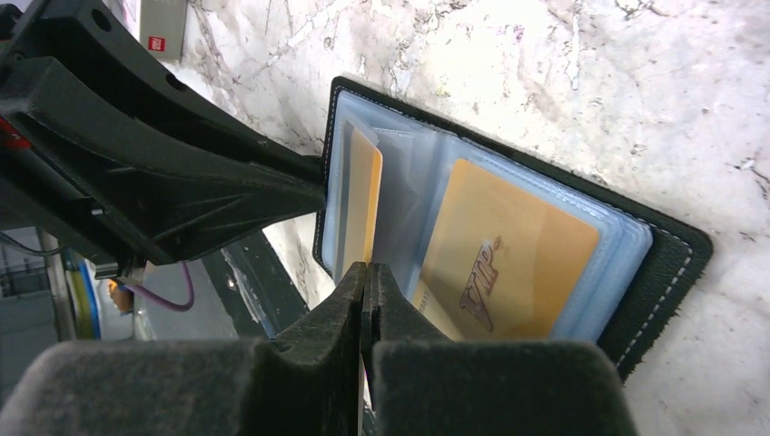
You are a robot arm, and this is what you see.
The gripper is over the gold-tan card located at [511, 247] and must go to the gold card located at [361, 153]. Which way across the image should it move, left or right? left
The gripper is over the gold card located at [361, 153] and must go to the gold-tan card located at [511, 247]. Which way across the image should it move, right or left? right
